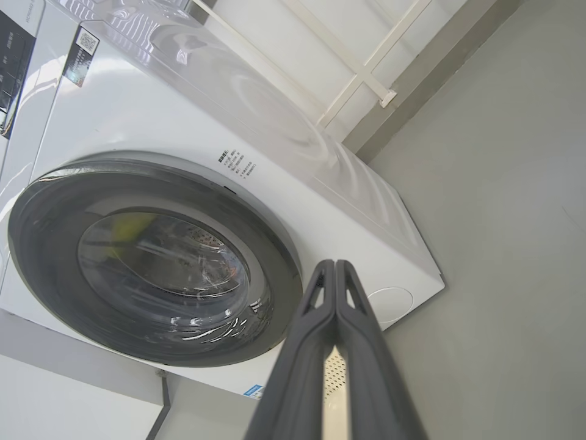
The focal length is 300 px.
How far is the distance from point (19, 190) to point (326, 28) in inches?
34.98

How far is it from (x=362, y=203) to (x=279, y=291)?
0.218 m

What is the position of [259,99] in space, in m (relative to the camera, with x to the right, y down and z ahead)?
(-0.060, -0.221, 0.556)

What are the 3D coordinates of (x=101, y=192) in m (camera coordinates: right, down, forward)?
(-0.261, -0.039, 0.437)

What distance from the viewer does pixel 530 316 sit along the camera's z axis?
16.27 inches

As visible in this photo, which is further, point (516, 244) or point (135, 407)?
point (135, 407)

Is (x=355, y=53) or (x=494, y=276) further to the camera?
(x=355, y=53)

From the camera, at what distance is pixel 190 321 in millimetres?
650

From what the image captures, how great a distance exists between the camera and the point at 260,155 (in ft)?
1.376

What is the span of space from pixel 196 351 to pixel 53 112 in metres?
0.478

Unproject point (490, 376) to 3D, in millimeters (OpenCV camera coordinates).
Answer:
(296, 237, 420)

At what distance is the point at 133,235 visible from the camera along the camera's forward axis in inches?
22.46

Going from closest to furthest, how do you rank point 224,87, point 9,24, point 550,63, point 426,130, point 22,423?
point 9,24, point 224,87, point 550,63, point 426,130, point 22,423

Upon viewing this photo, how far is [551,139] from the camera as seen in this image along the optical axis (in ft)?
1.755

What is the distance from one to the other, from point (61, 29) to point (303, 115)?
1.475 feet

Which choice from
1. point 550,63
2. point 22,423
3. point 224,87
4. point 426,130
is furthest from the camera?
point 22,423

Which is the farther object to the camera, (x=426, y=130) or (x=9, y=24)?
(x=426, y=130)

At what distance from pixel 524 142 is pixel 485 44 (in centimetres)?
57.9

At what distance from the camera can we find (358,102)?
1072mm

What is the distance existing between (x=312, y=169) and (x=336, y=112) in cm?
64.5

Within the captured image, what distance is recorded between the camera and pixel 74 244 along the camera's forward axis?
52.1cm

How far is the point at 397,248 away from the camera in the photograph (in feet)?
1.689

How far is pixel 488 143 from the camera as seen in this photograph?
2.244ft
